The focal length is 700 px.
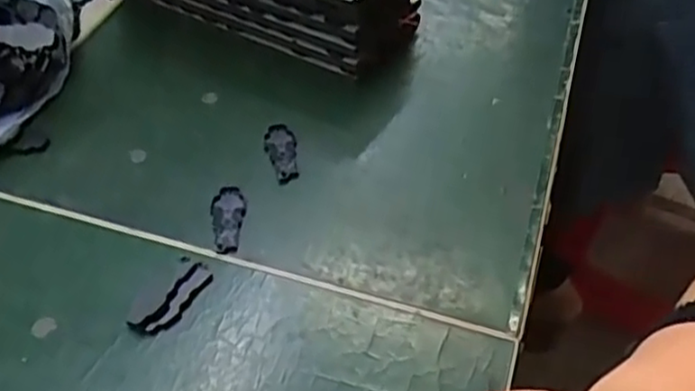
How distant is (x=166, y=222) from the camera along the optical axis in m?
0.35

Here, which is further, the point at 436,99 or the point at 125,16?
the point at 125,16

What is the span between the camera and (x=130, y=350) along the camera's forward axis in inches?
11.65

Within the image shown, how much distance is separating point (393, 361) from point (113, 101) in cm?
23.3

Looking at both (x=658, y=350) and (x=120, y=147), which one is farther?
(x=120, y=147)

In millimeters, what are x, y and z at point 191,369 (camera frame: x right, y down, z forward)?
(-64, 72, 289)

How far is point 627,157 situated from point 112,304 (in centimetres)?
73.8

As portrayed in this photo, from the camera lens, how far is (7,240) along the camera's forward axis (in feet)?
1.10

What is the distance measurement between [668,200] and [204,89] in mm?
1173

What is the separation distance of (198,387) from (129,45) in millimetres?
256

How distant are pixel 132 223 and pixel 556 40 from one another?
280 millimetres

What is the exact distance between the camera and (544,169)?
1.179 ft

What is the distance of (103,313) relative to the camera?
1.013 feet

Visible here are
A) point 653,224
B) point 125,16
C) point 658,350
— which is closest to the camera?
point 658,350

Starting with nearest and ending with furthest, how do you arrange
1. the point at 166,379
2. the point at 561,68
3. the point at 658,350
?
the point at 658,350 → the point at 166,379 → the point at 561,68

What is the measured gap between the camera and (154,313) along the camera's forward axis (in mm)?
300

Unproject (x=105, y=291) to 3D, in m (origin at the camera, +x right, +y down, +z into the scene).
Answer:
(-0.109, 0.043, 0.317)

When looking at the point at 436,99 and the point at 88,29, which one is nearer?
the point at 436,99

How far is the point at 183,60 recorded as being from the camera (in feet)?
1.43

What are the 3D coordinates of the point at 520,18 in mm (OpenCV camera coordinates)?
(111, -113, 445)

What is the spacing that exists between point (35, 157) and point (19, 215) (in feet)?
0.13

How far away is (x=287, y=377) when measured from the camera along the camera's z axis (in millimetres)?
287

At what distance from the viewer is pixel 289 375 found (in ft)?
0.94
